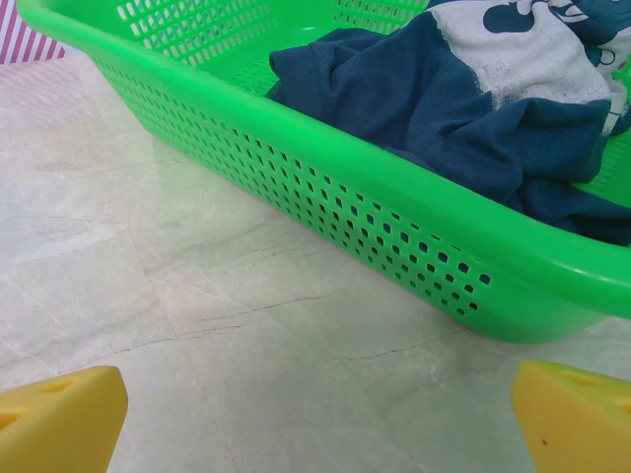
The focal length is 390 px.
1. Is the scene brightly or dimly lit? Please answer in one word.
Brightly
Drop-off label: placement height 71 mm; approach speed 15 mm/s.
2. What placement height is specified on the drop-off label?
The specified placement height is 71 mm.
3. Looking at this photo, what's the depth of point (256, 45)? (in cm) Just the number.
34.2
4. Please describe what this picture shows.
The picture shows a green perforated plastic basket holding dark blue and grey fabric on a pale, marble-patterned surface, with yellow gripper fingers at the lower edges.
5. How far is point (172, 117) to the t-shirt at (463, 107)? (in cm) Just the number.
15.3
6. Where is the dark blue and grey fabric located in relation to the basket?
The dark blue and grey fabric is in the green basket.
